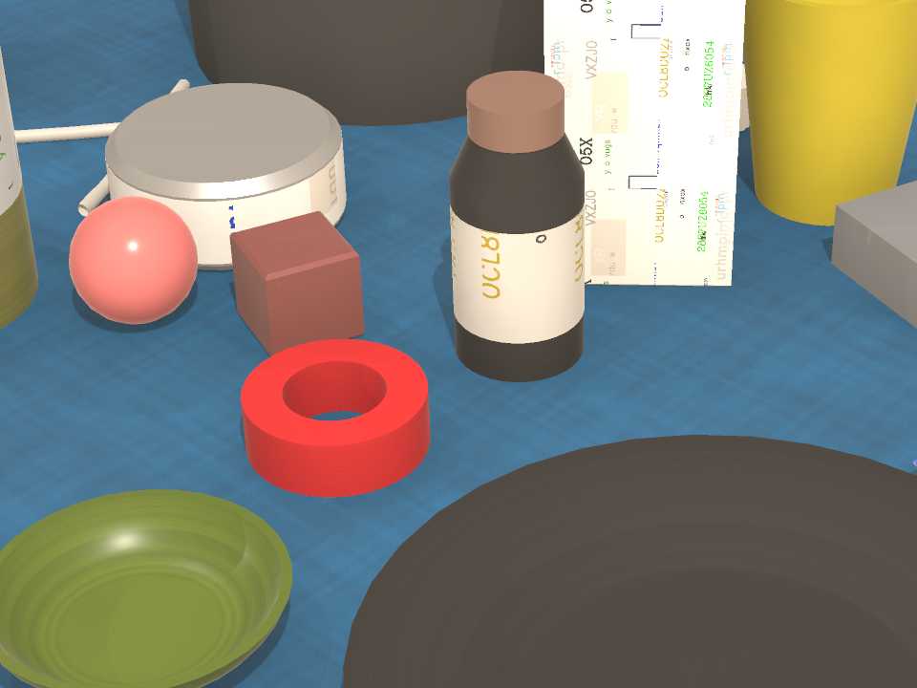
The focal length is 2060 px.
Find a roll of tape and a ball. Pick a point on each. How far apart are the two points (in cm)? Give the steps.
Roll of tape: pixel (336, 445), depth ≈ 60.5 cm
Ball: pixel (133, 260), depth ≈ 67.1 cm
Difference across the image ≈ 9.0 cm
Depth difference = 67.1 - 60.5 = 6.6 cm
Total distance = √(difference across the image² + depth difference²) = √(9.0² + 6.6²) = 11.2 cm
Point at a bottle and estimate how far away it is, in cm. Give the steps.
Pixel: (518, 231)
Edges: (516, 71), (516, 381)
Apparent span = 381 - 71 = 310 px
Actual span ≈ 9.9 cm
Distance = focal length · actual span / apparent span = 2060 · 9.9 / 310 = 65.8 cm
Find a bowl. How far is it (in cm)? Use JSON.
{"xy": [139, 591], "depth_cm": 57.5}
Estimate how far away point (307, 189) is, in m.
0.72
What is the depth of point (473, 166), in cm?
63.2
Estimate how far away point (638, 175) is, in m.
0.69
